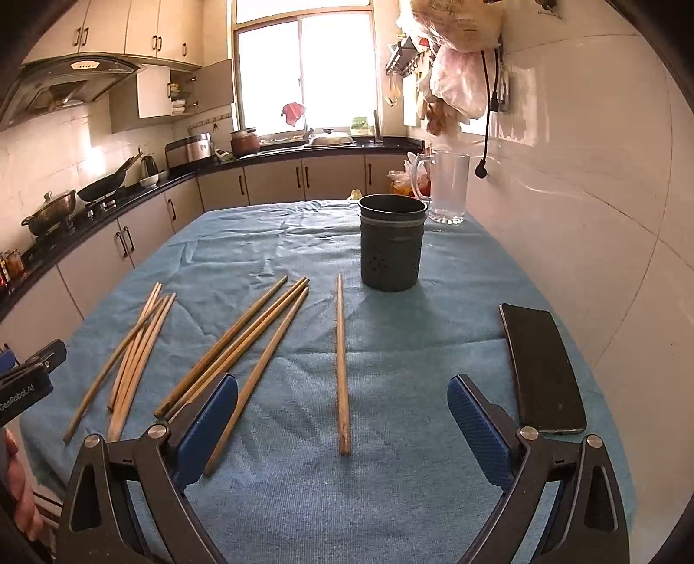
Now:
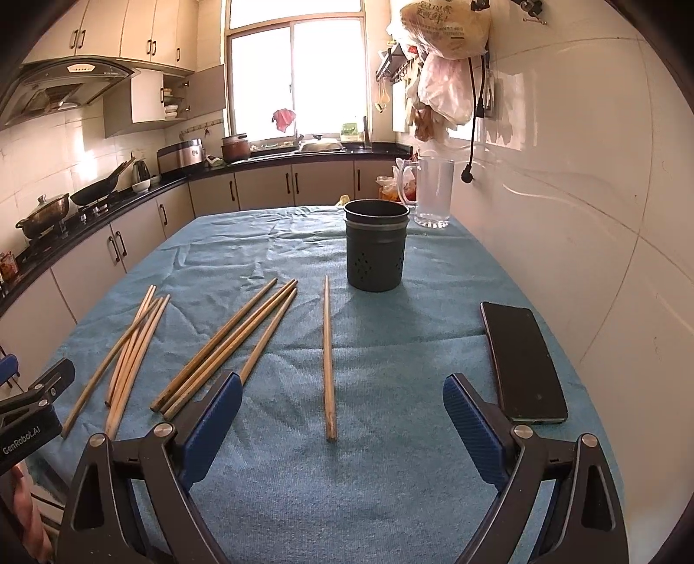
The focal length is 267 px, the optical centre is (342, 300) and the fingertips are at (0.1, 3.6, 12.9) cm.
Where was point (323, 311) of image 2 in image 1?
[336, 312]
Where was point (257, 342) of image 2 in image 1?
[266, 345]
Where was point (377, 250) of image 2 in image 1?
[393, 247]
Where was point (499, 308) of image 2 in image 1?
[518, 310]
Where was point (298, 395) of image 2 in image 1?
[309, 403]
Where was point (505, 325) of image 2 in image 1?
[525, 329]
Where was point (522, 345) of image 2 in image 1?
[543, 351]
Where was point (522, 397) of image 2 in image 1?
[542, 406]
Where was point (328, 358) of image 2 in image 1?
[341, 363]
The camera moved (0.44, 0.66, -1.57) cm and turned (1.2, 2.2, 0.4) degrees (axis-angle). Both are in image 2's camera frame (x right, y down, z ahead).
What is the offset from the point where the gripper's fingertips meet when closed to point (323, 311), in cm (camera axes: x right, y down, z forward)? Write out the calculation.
Same point in image 1: (336, 312)
Lens distortion: small
With the camera's turn undone = (336, 312) rotated by (-1.2, -2.2, -0.4) degrees = (326, 318)
Parallax in y = 318 - 311 = 7 px, too small to triangulate
Depth: about 30.8 cm
Right of the camera = (x - centre x) * depth / focal length = (323 - 342) * 30.8 / 267 = -2.2 cm
Down from the camera = (y - centre y) * depth / focal length = (311 - 300) * 30.8 / 267 = 1.3 cm
Offset = (right, down, depth) - fingertips = (-2.2, 1.3, 30.8) - (0.1, 3.6, 12.9) = (-2.3, -2.3, 17.9) cm
Would closing now pinch that exact spot? no
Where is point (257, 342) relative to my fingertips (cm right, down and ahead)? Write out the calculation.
Same point in image 1: (266, 345)
Lens distortion: small
With the camera's turn undone = (266, 345) rotated by (-1.2, -2.2, -0.4) degrees = (255, 352)
Parallax in y = 352 - 342 = 10 px
Pixels from centre = 352 - 300 = 52 px
Depth = (focal length * move down - pixels from centre * move ahead) / parallax = (267 * 0.66 - 52 * (-1.57)) / 10 = (176.22 - (-81.64)) / 10 = 257.86 / 10 = 25.8 cm
Right of the camera: about -8.6 cm
Down from the camera: about 4.3 cm
Offset = (right, down, depth) - fingertips = (-8.6, 4.3, 25.8) - (0.1, 3.6, 12.9) = (-8.7, 0.7, 12.9) cm
Would closing now pinch that exact spot? no
